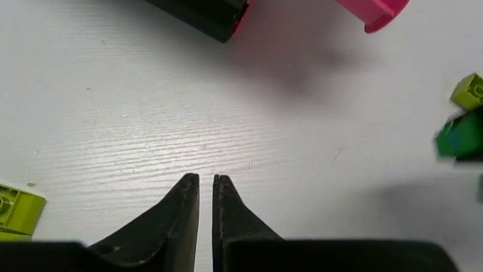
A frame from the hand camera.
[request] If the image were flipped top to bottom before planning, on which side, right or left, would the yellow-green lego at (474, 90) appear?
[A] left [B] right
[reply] [B] right
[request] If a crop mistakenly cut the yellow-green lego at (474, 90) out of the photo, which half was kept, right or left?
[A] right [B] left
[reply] [B] left
